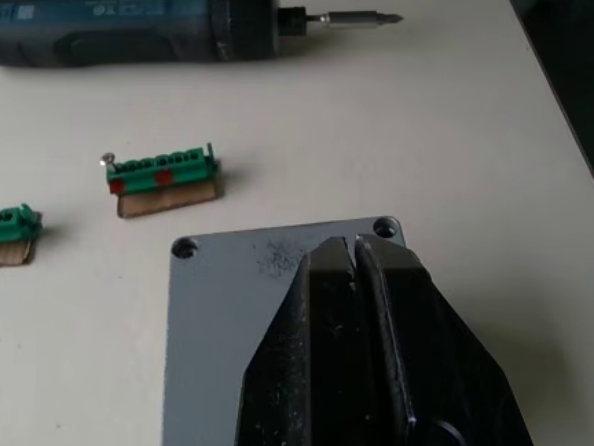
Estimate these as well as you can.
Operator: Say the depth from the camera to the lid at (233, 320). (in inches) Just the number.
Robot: 6.0
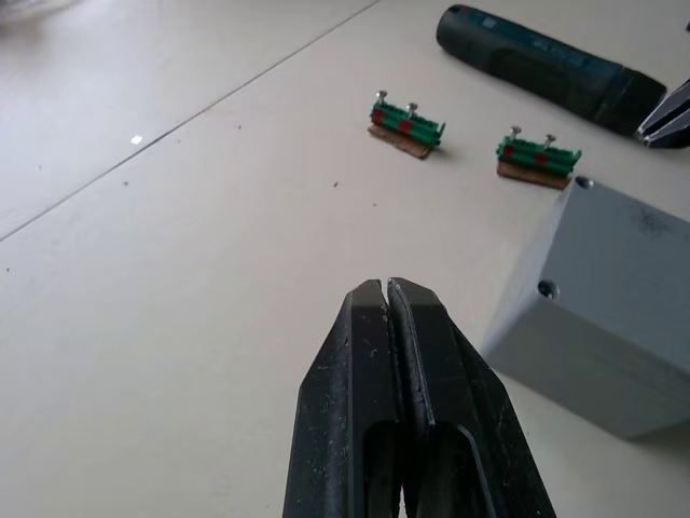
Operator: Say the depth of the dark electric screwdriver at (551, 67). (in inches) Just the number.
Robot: 11.9
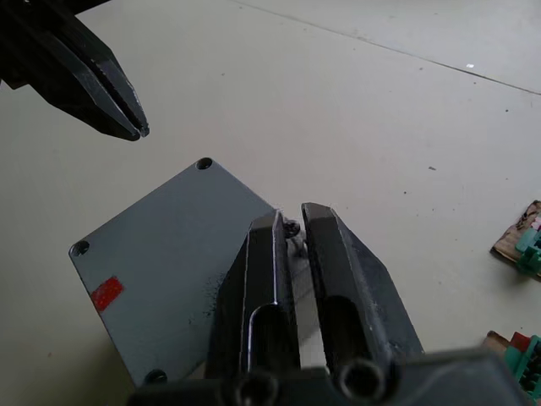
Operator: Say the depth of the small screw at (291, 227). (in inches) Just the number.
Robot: 4.5
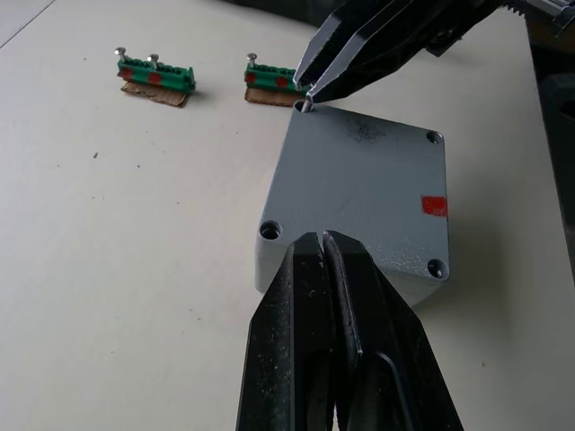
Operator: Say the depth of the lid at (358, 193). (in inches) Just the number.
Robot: 5.6
